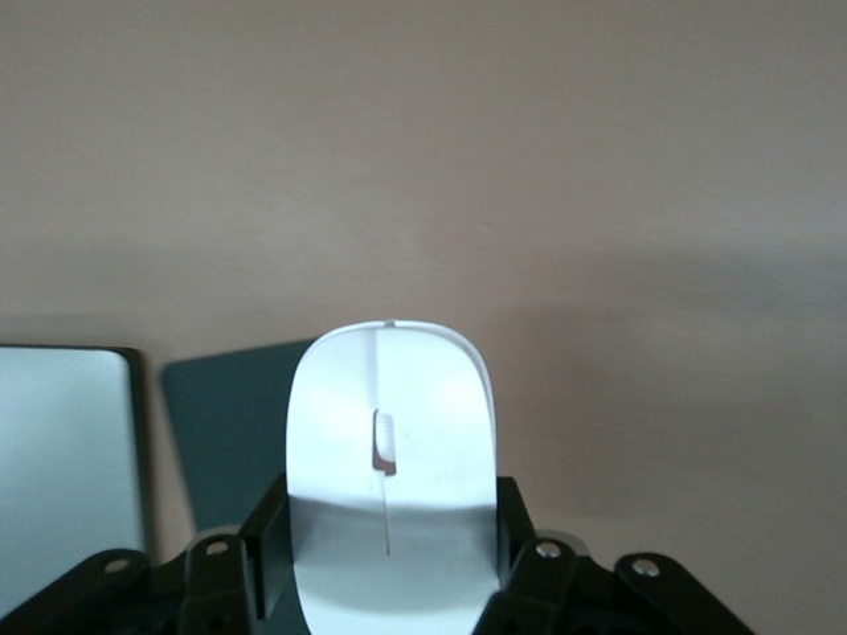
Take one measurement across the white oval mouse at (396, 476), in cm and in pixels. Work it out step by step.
Actual size ≈ 5.5 cm
Edge pixels: (287, 478), (495, 476)
Size in pixels = √((495 - 287)² + (478 - 476)²) = 208 px
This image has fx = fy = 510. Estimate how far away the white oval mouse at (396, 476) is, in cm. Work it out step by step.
Depth = focal length × actual size / size in pixels = 510 × 5.5 / 208 = 13.5 cm
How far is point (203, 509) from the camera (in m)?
0.316
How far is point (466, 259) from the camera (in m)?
0.277
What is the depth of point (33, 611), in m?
0.092
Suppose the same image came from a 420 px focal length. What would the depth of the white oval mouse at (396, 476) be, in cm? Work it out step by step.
Depth = focal length × actual size / size in pixels = 420 × 5.5 / 208 = 11.1 cm
